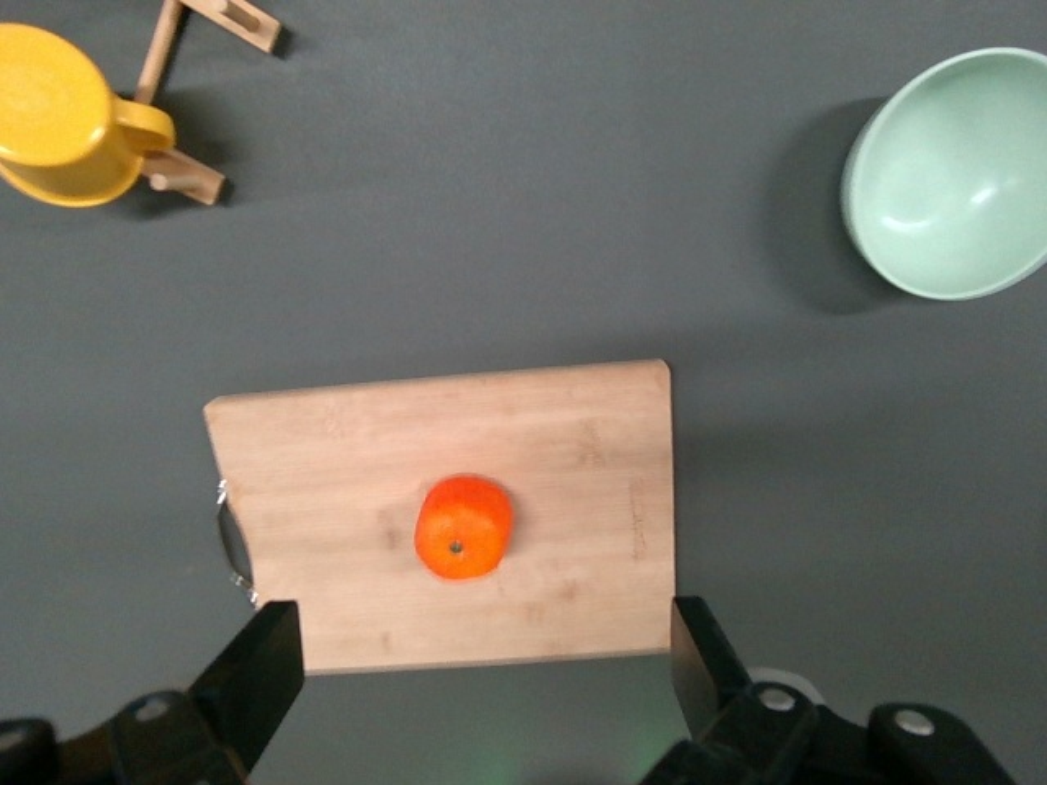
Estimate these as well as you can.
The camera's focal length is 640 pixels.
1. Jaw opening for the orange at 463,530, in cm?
Width-wise, the orange at 463,530 comes in at 6.0 centimeters.
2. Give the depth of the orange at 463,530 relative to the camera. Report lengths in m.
The estimated depth of the orange at 463,530 from the camera is 0.418 meters.
